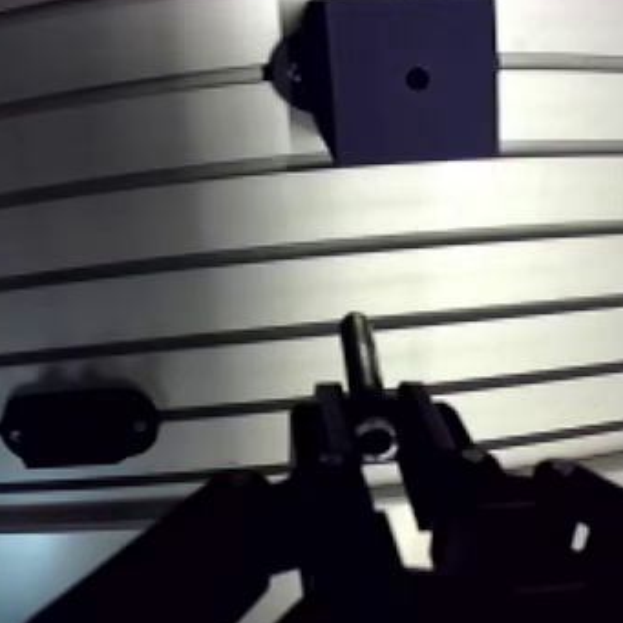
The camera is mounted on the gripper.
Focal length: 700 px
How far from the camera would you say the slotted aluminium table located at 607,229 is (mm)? 384mm
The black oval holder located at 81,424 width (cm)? 4.7cm
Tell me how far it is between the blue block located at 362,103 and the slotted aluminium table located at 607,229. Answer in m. 0.202m
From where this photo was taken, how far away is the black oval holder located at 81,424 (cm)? 42.5cm
